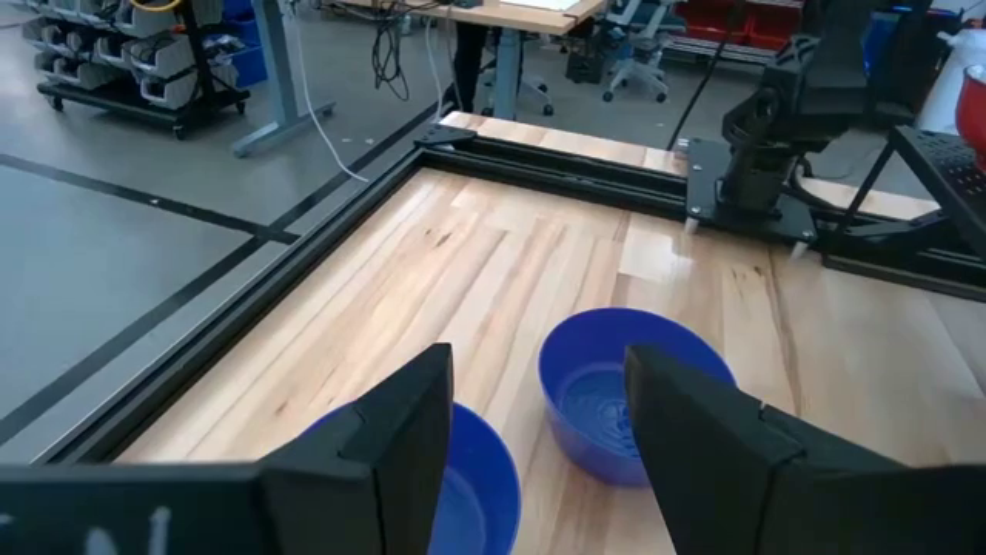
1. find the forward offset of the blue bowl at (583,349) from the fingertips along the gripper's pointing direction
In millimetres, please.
About 215 millimetres
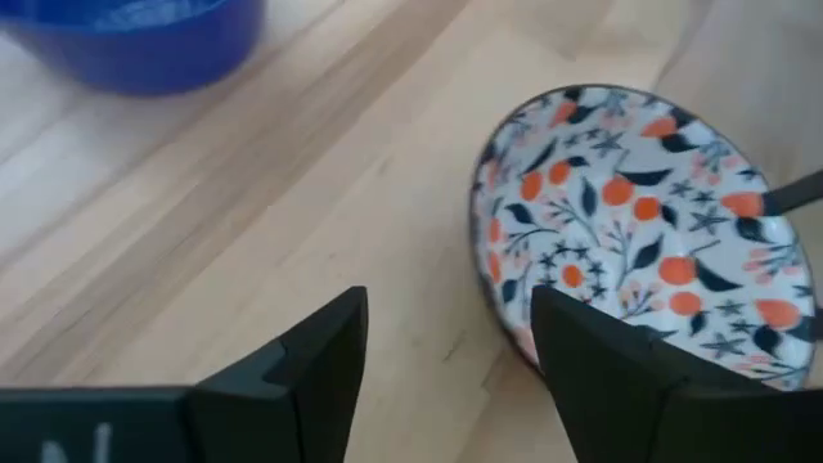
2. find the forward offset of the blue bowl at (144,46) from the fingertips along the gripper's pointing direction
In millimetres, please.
About 56 millimetres
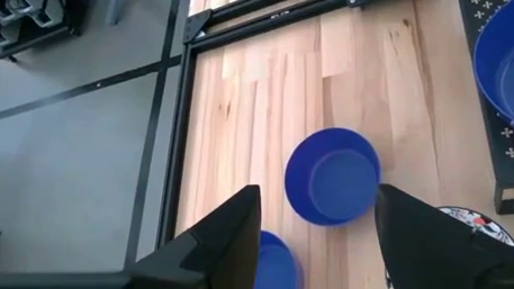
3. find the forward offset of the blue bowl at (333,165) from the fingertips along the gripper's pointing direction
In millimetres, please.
About 341 millimetres
